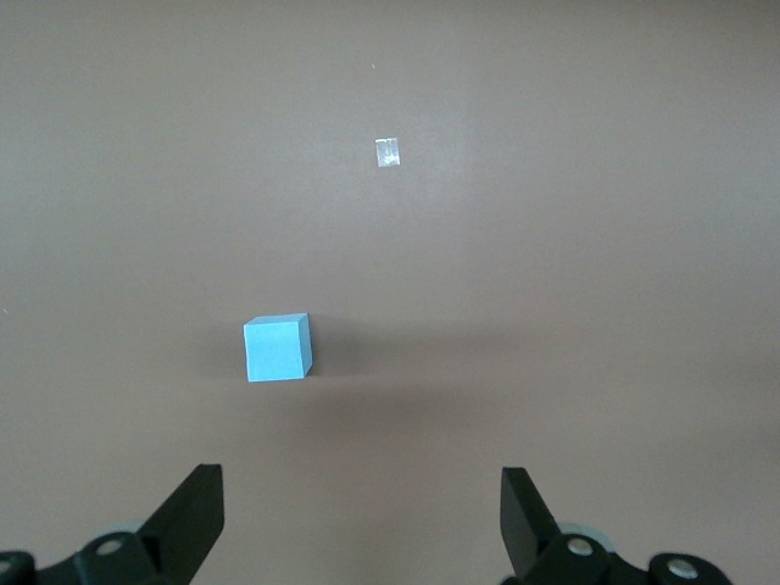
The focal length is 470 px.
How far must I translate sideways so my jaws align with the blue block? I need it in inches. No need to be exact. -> 4 inches left
